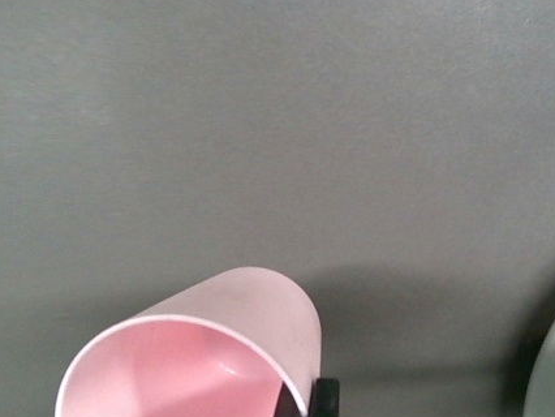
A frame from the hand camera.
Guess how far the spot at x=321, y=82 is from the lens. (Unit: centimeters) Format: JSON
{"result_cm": 25.3}
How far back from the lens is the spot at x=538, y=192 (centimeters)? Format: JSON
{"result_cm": 24.3}
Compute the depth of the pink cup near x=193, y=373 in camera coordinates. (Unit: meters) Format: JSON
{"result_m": 0.211}
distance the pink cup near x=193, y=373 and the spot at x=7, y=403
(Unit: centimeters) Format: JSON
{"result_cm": 14.6}
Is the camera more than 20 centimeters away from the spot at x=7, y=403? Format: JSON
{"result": true}
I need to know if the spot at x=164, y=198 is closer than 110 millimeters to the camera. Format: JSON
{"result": false}
